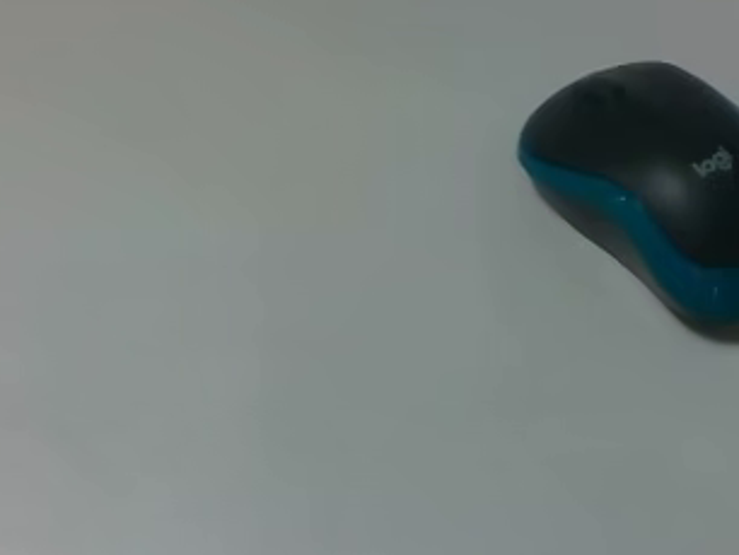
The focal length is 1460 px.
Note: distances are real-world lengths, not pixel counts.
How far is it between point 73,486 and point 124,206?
0.304 feet

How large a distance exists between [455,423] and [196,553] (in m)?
0.08

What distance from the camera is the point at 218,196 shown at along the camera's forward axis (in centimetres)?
44.3

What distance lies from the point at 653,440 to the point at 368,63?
158 mm

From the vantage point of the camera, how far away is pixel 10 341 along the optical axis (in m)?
0.42

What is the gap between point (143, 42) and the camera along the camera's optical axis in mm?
481

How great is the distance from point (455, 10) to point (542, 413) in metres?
0.15

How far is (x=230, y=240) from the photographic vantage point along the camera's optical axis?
433 mm

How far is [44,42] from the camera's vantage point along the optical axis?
0.48 m

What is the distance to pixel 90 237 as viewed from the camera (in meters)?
0.44

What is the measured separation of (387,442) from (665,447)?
7.4cm

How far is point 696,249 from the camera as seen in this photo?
1.256 feet

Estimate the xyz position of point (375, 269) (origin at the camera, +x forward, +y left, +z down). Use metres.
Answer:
(0.422, -0.002, -0.002)

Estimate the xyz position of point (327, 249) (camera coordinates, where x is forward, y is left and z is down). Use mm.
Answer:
(428, 12, -8)

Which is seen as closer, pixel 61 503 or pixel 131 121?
pixel 61 503

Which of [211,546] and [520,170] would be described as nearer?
[211,546]

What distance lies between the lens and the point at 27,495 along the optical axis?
1.285 feet

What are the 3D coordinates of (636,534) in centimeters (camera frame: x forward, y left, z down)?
(36.8, -6.8, 6.6)

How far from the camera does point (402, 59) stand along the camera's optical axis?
467 millimetres

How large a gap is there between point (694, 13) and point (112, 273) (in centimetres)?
20.0

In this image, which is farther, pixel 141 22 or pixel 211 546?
pixel 141 22
